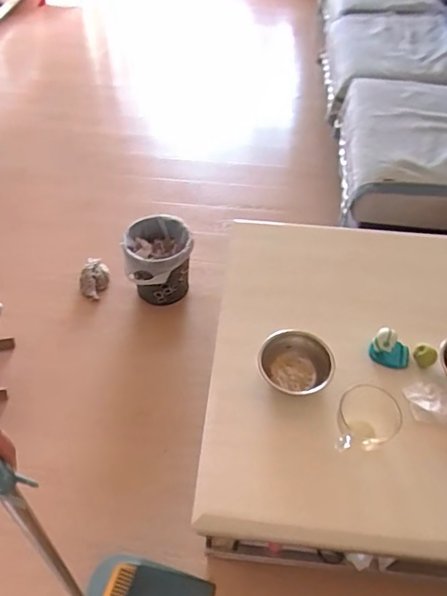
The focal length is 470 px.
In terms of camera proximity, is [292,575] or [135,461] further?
[135,461]

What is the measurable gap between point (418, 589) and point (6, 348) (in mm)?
1324

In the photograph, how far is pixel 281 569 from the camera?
112.3 cm

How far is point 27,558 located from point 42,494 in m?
0.146

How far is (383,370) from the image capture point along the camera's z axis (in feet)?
3.199

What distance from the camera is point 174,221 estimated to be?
1.612m

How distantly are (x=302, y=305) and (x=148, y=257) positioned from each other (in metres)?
0.635

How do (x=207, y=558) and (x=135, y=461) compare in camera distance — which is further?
(x=135, y=461)

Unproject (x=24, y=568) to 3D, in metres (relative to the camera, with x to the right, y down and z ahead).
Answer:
(-0.468, 0.635, 1.112)

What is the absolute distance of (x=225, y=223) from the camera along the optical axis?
1.942 meters

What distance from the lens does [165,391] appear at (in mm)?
1469

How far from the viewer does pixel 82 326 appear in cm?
163.0

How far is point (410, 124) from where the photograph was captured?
1.693 m

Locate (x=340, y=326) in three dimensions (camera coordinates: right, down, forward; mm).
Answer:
(276, 66, 1116)

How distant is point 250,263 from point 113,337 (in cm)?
66.4

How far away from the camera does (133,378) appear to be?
1.512 meters

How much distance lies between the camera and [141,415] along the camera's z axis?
1.402 meters

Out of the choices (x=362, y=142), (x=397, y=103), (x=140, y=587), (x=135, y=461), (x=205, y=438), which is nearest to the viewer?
(x=205, y=438)

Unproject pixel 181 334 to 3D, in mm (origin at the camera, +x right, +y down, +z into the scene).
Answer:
(-145, 123, 1623)

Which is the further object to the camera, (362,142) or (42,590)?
(362,142)

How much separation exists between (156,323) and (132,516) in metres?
0.652

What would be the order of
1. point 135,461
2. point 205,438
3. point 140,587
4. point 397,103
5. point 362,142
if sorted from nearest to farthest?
point 205,438 < point 140,587 < point 135,461 < point 362,142 < point 397,103

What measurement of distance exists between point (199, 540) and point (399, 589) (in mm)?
466
